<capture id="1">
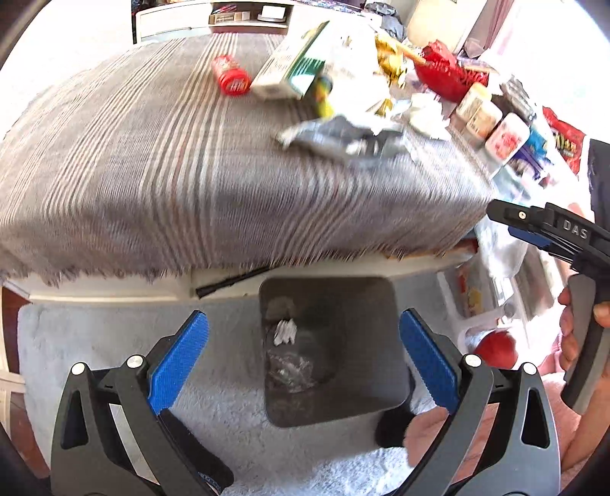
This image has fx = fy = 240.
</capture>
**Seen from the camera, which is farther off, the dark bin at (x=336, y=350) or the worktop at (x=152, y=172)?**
The dark bin

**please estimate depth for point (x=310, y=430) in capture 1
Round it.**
39 cm

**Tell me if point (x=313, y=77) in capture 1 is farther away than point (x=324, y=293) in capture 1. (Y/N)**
N

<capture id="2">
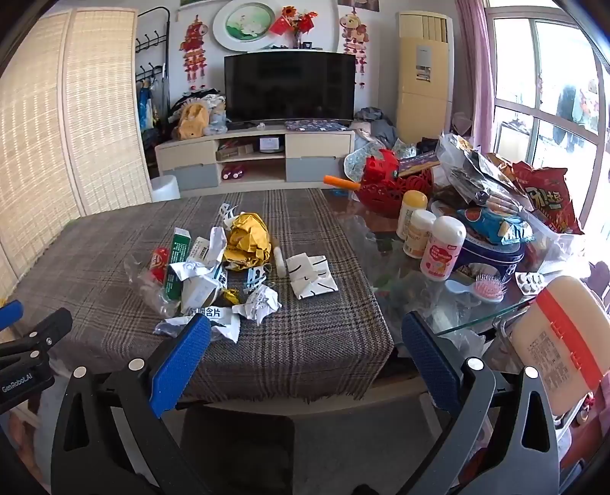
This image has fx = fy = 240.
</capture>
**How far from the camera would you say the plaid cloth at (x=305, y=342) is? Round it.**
27 cm

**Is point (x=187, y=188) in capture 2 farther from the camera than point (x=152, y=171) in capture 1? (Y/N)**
Y

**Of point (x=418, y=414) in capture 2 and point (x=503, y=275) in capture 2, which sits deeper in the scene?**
Point (x=418, y=414) in capture 2

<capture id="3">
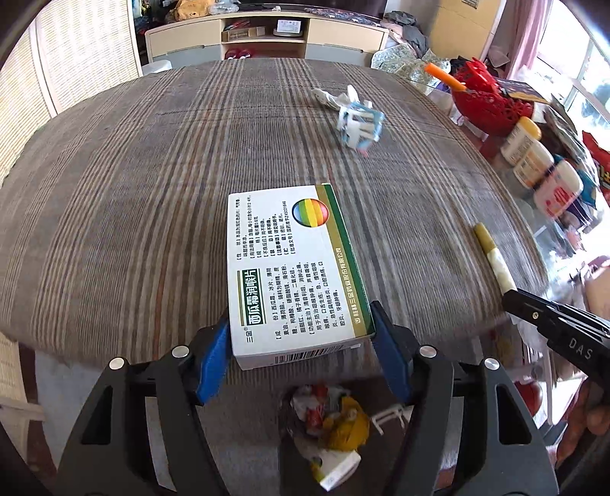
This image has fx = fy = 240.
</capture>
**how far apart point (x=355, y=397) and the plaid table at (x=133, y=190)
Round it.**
23 cm

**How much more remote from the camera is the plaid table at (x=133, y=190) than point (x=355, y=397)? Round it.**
5 cm

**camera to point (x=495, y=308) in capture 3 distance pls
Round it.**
14 cm

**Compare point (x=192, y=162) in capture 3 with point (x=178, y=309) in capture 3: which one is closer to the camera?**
Point (x=178, y=309) in capture 3

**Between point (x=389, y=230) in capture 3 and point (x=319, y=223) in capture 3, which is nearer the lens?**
Point (x=319, y=223) in capture 3

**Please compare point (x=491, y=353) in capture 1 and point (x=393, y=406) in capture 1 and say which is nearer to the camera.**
Point (x=393, y=406) in capture 1

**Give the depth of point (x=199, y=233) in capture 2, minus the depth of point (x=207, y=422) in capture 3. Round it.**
39 cm

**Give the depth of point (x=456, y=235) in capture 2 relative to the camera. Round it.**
31 cm

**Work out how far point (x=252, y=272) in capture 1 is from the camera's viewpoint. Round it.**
47 cm

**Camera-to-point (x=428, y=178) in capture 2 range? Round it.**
45 cm

